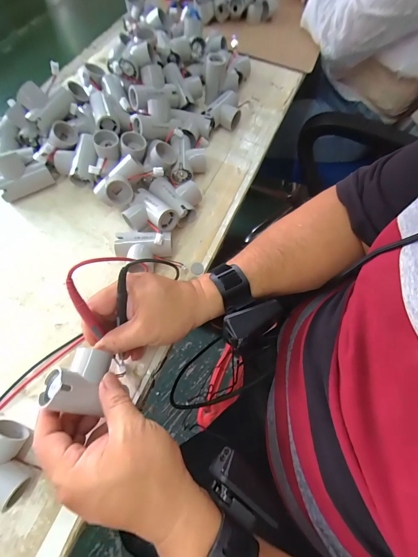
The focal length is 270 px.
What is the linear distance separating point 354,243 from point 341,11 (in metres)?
0.545

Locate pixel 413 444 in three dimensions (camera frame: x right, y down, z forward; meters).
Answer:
(0.136, 0.110, 0.180)

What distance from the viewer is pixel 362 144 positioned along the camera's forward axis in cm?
68.9

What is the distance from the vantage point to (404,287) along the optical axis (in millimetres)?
208

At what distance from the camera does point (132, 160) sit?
37.3 centimetres

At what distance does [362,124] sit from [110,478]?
31.53 inches

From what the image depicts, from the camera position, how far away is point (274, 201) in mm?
1247

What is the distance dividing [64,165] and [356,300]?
1.436 ft

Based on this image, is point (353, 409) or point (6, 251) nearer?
point (353, 409)

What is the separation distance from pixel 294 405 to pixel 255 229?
98.3 centimetres

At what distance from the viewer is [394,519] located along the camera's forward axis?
17.7 centimetres

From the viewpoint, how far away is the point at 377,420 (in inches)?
7.94

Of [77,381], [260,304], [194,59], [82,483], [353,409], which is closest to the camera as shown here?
[82,483]

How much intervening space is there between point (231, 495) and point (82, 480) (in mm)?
125

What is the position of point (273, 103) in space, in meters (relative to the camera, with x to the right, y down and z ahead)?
(0.126, -0.343, 0.532)

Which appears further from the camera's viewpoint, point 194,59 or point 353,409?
point 194,59

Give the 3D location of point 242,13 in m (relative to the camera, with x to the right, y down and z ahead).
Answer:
(0.077, -0.612, 0.629)

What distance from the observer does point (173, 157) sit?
0.421m

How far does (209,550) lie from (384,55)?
0.861 meters

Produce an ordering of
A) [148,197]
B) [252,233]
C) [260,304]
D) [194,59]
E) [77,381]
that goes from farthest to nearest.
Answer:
1. [252,233]
2. [194,59]
3. [148,197]
4. [260,304]
5. [77,381]

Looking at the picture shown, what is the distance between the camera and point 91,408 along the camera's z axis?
250mm

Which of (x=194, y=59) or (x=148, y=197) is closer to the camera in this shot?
(x=148, y=197)

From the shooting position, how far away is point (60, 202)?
41.0cm
